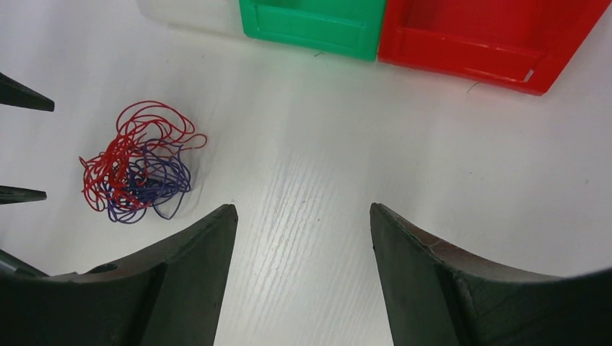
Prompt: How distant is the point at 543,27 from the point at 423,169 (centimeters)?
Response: 13.4 centimeters

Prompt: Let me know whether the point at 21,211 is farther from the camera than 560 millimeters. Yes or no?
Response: no

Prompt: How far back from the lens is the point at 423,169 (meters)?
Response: 0.256 meters

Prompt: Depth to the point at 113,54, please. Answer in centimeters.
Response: 35.5 centimeters

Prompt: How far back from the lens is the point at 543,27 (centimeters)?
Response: 22.8 centimeters

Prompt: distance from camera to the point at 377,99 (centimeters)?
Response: 27.2 centimeters

